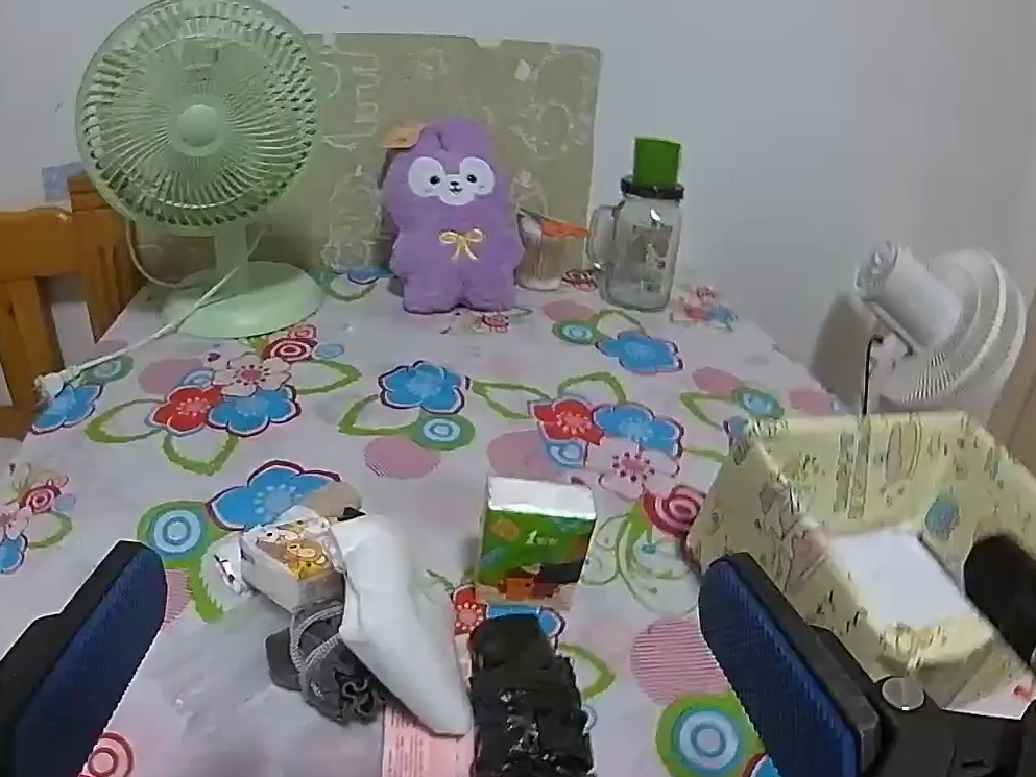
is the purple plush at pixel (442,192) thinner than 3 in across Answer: No
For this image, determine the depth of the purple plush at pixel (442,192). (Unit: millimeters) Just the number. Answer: 660
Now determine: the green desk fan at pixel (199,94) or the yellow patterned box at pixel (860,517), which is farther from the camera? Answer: green desk fan
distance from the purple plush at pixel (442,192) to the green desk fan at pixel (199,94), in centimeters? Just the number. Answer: 28.1
